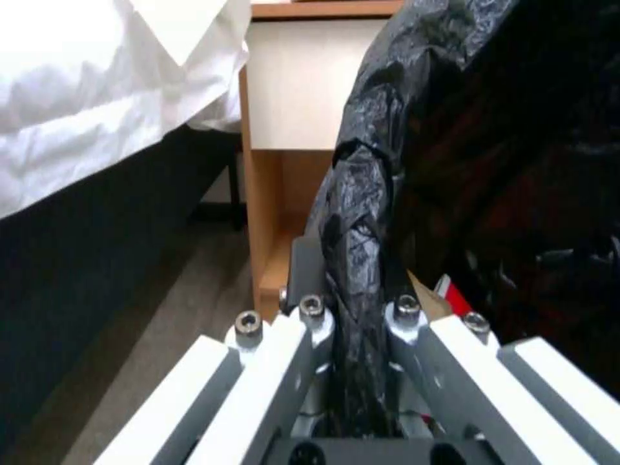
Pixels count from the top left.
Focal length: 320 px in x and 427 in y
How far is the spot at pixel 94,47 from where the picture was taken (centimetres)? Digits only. 23.9
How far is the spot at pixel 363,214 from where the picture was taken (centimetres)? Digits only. 10.2
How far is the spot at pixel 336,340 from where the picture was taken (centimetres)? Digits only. 9.9
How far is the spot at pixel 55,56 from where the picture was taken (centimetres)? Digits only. 21.1
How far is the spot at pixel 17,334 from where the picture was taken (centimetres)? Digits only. 24.7
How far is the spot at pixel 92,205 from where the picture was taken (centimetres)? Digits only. 31.8
